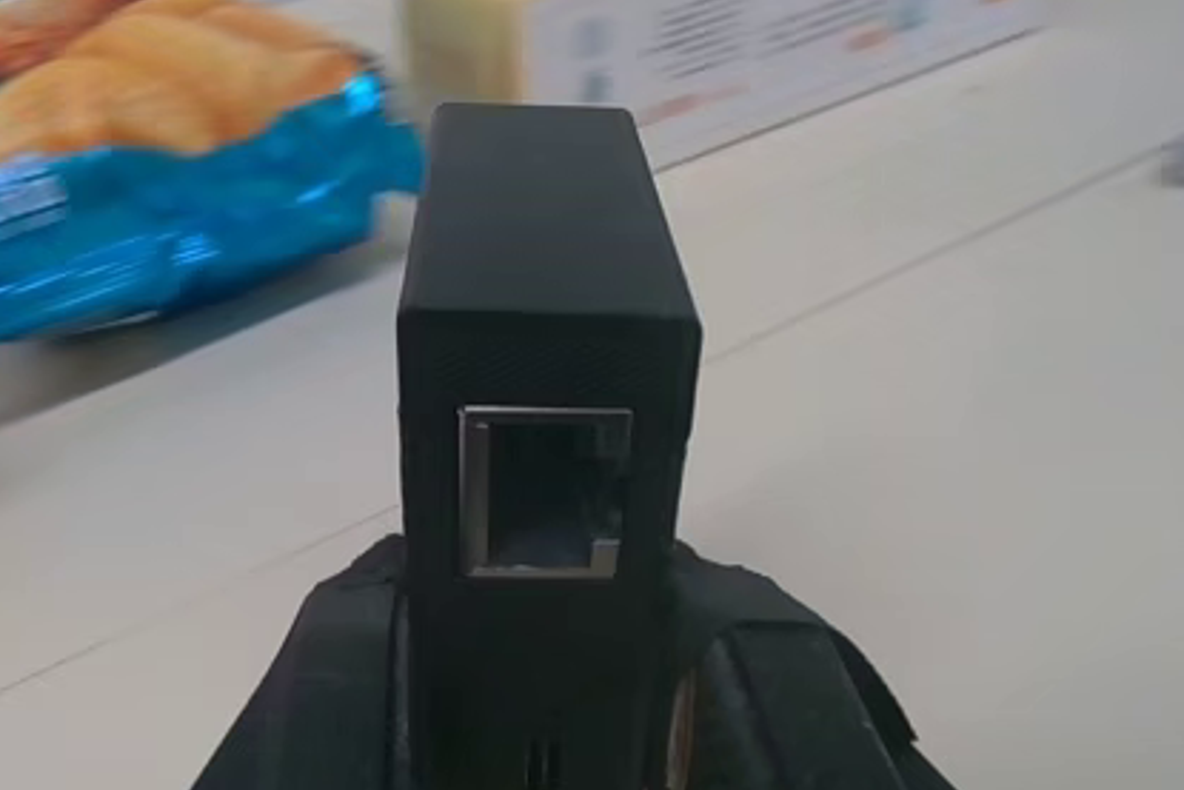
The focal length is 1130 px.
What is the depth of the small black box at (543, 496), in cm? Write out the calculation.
Actual size ~ 1.9 cm
Edges: (403, 496), (677, 496)
Size in pixels = 677 - 403 = 274 px
Depth = focal length * actual size / size in pixels = 1130 * 1.9 / 274 = 7.8 cm
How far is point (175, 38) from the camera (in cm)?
26.4
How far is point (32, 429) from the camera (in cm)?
26.2
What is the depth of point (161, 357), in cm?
27.9
